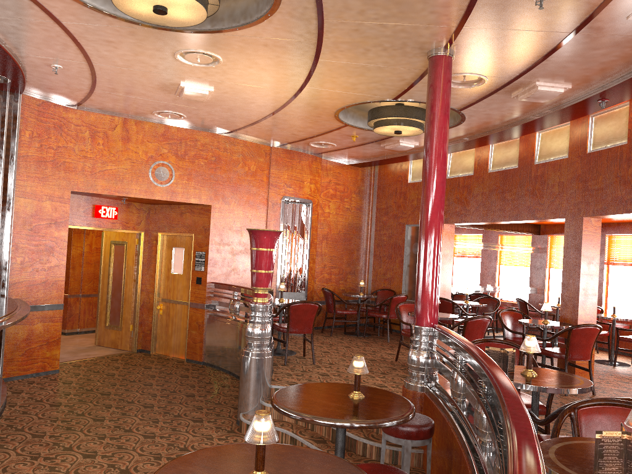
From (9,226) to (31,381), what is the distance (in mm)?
1947

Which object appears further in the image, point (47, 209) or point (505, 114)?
point (47, 209)

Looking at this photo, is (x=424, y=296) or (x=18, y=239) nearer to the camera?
(x=424, y=296)

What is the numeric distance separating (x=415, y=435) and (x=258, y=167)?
6.29m

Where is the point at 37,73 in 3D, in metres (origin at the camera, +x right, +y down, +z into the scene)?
(-3.06, -1.89, 6.02)

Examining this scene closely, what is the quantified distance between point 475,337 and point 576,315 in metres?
1.47

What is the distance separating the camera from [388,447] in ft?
14.7

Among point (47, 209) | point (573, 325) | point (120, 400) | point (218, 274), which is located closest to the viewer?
point (120, 400)

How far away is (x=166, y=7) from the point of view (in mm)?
3763

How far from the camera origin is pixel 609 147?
6391 mm

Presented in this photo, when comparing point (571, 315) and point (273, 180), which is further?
point (273, 180)

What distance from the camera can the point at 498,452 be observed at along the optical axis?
84.8 inches

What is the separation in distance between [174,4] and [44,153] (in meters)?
4.21

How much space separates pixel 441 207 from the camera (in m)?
4.63

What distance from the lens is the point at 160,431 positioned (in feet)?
17.4

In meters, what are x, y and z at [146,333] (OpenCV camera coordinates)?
(-2.80, 1.47, 9.03)

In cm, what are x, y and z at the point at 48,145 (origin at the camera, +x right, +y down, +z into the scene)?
(-346, -128, 708)

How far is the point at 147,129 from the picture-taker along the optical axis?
7884mm

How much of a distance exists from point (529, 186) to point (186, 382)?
5.46 meters

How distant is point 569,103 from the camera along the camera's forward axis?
5.88 meters

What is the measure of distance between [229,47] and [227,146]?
3.73 metres

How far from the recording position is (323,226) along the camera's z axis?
10.2 m

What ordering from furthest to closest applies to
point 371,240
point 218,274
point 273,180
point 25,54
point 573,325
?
point 371,240, point 273,180, point 218,274, point 573,325, point 25,54
